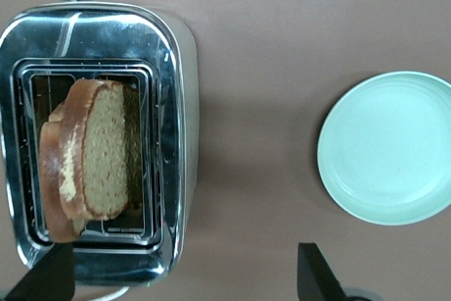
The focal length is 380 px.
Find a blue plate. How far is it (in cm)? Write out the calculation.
Location: (399, 142)
Opposite edges: (398, 72), (398, 224)
Size in pixels = 224 − 72 = 152 px
Physical size ≈ 19.9 cm
Distance from the camera = focal length × physical size / size in pixels = 380 × 19.9 / 152 = 49.7 cm
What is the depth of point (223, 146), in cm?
50.0
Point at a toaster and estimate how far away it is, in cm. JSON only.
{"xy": [56, 44], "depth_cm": 29.5}
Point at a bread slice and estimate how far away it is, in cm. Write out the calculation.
Location: (100, 132)
Opposite edges: (100, 80), (100, 219)
Size in pixels = 219 − 80 = 139 px
Physical size ≈ 10.3 cm
Distance from the camera = focal length × physical size / size in pixels = 380 × 10.3 / 139 = 28.2 cm
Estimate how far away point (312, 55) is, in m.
0.471
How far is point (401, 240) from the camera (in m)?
0.517
